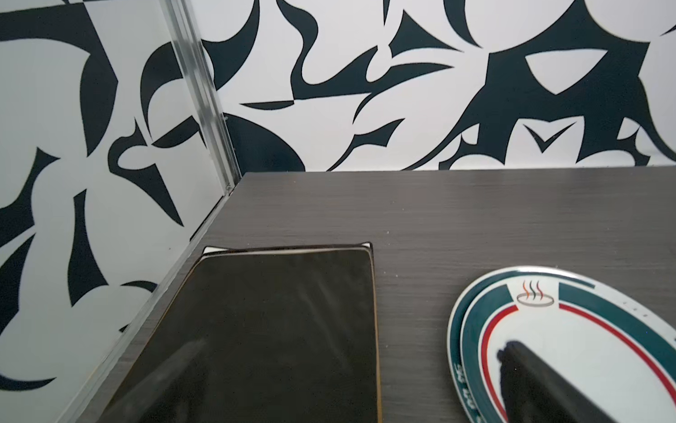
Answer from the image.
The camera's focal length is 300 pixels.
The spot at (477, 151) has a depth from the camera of 54.5 centimeters.
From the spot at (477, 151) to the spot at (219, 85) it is 48.3 centimeters.
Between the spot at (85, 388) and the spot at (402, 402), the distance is 35.3 centimeters.
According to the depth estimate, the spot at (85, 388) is 36.8 centimeters from the camera.
